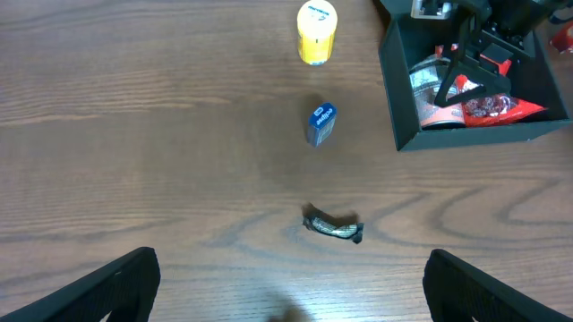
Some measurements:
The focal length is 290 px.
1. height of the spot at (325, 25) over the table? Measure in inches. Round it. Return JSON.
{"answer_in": 4}
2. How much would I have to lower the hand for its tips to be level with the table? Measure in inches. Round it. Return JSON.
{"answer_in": 13}
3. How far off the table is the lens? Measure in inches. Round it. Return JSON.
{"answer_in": 17}
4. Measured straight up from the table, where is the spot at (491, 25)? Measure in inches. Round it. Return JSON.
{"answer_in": 7}
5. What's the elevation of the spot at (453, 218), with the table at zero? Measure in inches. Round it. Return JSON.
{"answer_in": 0}
